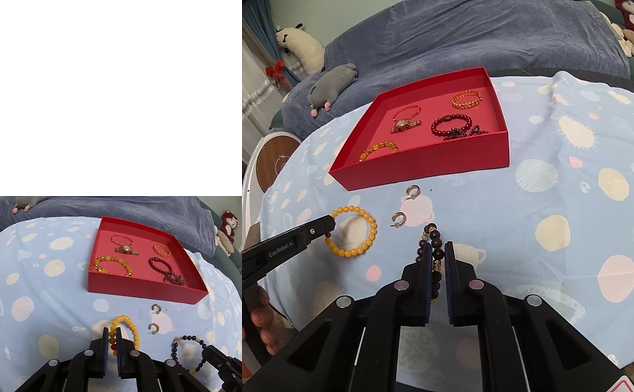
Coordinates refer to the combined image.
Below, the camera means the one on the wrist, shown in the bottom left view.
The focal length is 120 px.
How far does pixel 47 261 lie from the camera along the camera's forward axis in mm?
204

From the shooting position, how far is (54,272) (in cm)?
19.2

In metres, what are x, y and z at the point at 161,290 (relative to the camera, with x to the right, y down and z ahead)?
(0.068, -0.006, 0.189)

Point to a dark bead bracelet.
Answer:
(187, 353)

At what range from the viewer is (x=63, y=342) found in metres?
0.133

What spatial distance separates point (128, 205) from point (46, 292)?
1.002 metres

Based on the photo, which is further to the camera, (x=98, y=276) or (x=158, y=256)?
(x=158, y=256)

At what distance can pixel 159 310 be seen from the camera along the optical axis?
201 millimetres

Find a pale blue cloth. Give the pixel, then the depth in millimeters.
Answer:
(39, 295), 160 millimeters

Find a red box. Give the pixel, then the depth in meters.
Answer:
(142, 288), 0.182 meters

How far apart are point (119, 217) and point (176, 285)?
2.506ft

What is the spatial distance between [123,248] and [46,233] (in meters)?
0.242

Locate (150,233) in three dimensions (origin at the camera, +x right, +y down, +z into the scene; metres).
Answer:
(0.097, -0.196, 0.333)

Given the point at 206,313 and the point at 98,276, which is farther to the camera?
the point at 206,313

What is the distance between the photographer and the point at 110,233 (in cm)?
31.5

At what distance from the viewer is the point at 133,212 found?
2.364 ft

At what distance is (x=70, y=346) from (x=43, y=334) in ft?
0.143

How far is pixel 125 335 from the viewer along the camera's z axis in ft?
0.528

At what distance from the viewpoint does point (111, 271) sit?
224 mm

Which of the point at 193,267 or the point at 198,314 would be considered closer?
the point at 198,314
